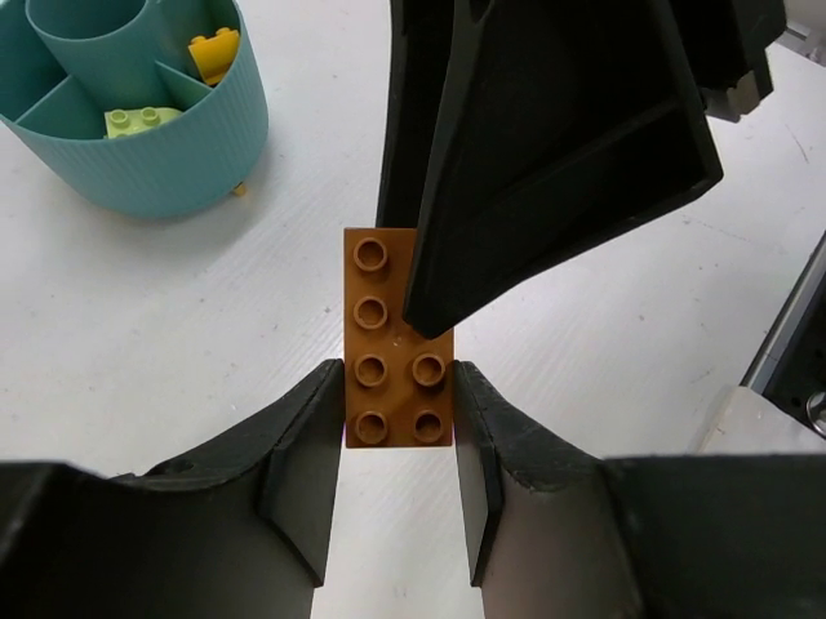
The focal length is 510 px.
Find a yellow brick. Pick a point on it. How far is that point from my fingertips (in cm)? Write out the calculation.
Where the fingertips would meet: pixel (396, 371), depth ≈ 14.9 cm
Yellow brick: pixel (213, 54), depth ≈ 30.4 cm
Ahead = object depth - fingertip depth = 30.4 - 14.9 = 15.5 cm
Right of the fingertips ≈ -11.8 cm
Down from the fingertips ≈ -17.6 cm
Straight-line distance = √(ahead² + right² + down²) = √(15.5² + (-11.8)² + (-17.6)²) = 26.3 cm
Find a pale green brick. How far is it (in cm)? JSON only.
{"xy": [142, 119], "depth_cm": 28.8}
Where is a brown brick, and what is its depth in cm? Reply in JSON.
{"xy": [398, 338], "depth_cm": 14.2}
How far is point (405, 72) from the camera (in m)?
0.130
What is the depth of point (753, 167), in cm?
38.9
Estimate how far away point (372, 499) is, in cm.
29.0
